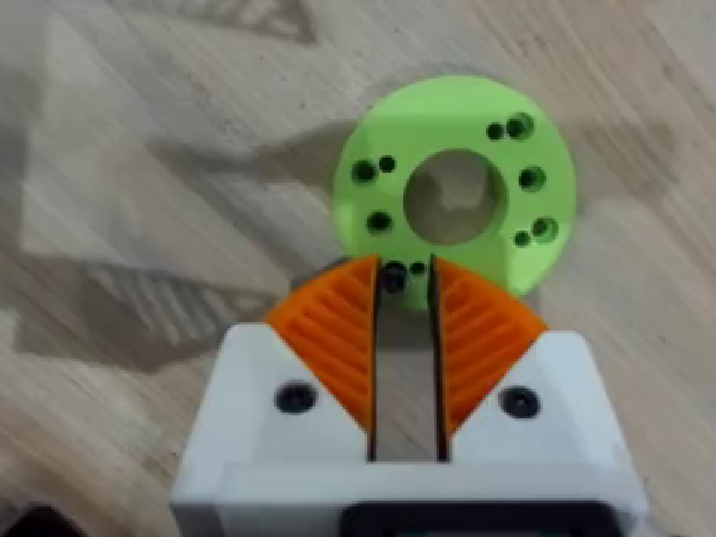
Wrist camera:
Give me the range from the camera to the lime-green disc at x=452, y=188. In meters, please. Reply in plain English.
In this image, the depth of the lime-green disc at x=452, y=188 is roughly 0.213 meters.

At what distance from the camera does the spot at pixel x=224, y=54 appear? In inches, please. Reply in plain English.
The z-distance from the camera to the spot at pixel x=224, y=54 is 8.1 inches.

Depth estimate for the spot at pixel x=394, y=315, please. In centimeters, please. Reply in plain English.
Measured from the camera, the spot at pixel x=394, y=315 is 22.6 centimeters away.

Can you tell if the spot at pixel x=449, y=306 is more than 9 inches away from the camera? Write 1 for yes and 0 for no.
0

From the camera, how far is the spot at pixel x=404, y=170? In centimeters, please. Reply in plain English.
In camera coordinates, the spot at pixel x=404, y=170 has a depth of 19.3 centimeters.

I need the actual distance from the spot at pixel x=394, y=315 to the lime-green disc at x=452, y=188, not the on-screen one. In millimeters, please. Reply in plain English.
The estimated distance from the lime-green disc at x=452, y=188 to the spot at pixel x=394, y=315 is 57 millimeters.

